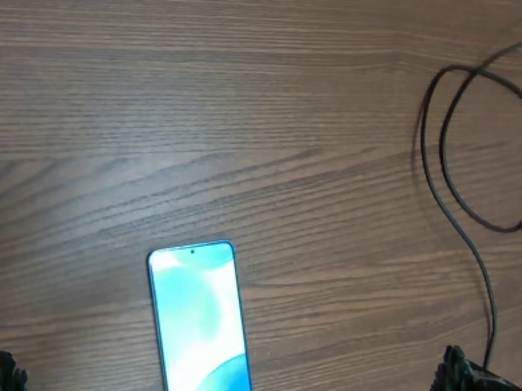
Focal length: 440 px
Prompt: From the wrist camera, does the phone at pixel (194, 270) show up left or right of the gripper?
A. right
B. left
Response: B

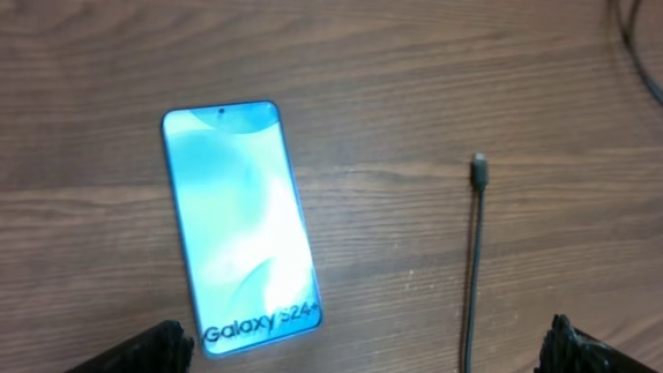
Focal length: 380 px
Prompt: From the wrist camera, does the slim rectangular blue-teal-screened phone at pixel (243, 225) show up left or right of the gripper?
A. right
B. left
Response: B

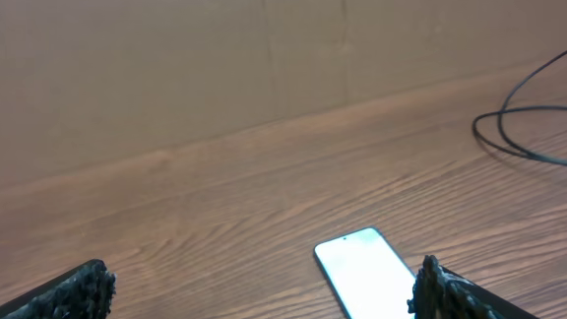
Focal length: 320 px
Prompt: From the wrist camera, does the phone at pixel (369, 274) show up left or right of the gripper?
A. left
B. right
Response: B

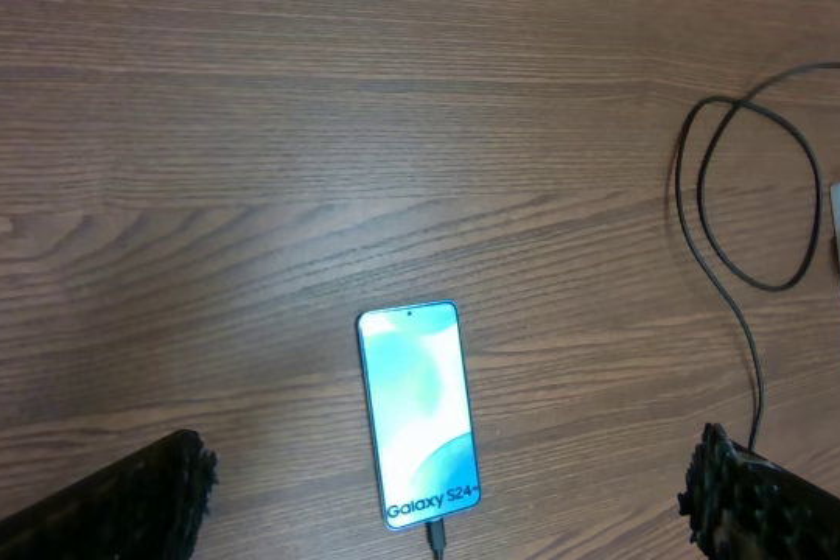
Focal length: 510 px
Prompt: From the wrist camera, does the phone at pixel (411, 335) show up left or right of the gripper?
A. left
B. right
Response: A

